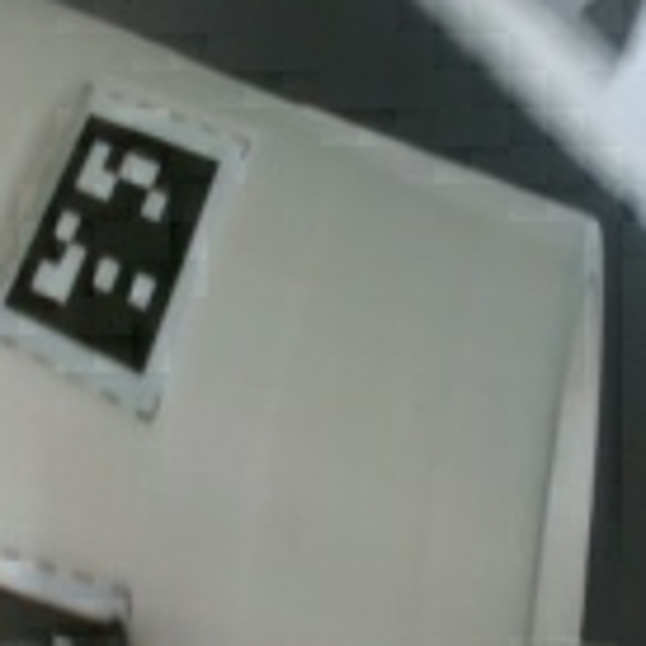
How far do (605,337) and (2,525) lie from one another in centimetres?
15.2

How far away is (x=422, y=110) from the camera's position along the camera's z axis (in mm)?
219

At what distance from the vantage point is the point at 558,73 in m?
0.206

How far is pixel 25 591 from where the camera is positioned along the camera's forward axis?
4.11 inches

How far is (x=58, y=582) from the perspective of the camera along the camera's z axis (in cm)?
10.3

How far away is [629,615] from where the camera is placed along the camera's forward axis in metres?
0.195

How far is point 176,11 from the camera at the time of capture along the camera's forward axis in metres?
0.253

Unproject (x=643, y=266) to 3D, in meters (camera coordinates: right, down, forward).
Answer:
(0.080, -0.008, 0.197)

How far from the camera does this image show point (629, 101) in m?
0.199

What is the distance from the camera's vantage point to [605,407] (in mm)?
198

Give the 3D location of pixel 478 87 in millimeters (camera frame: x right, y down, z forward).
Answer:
(43, -37, 214)

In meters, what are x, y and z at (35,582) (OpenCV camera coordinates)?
(-0.041, 0.021, 0.104)

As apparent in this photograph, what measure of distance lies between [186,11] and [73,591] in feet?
0.557

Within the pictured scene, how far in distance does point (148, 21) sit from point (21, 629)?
175 mm

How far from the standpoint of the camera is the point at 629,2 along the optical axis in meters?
0.201

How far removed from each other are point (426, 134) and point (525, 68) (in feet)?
0.092

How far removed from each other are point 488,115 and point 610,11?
3.3cm
